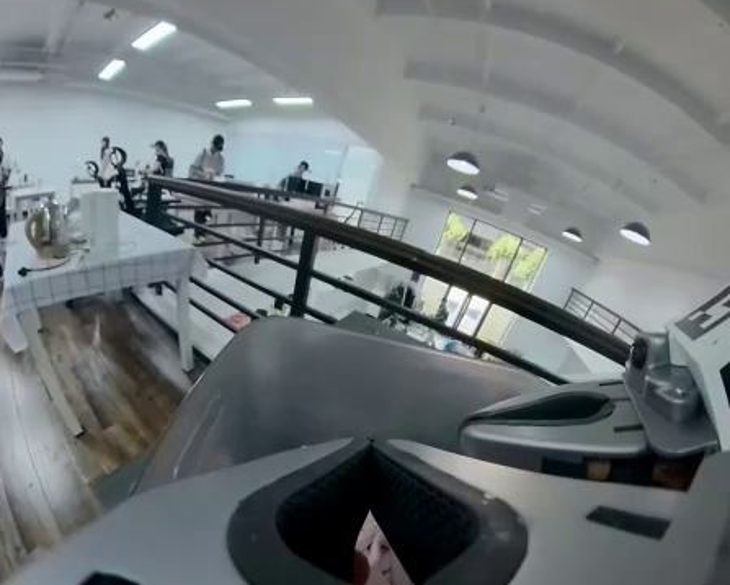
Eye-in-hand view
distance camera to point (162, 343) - 1343 mm
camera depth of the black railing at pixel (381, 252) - 897 mm
